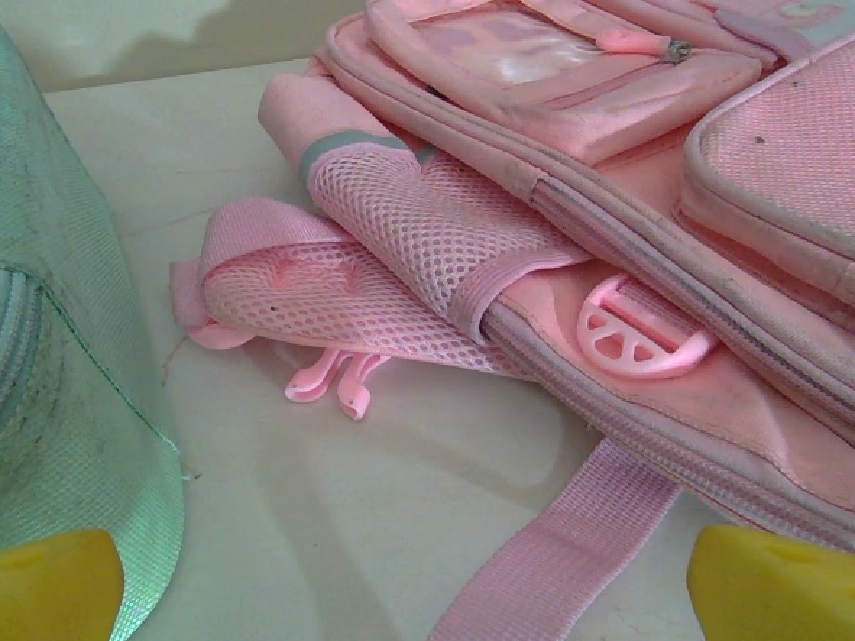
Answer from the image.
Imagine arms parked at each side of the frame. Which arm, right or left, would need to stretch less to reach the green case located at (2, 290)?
Left
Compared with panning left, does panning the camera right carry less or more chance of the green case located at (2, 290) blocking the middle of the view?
Less
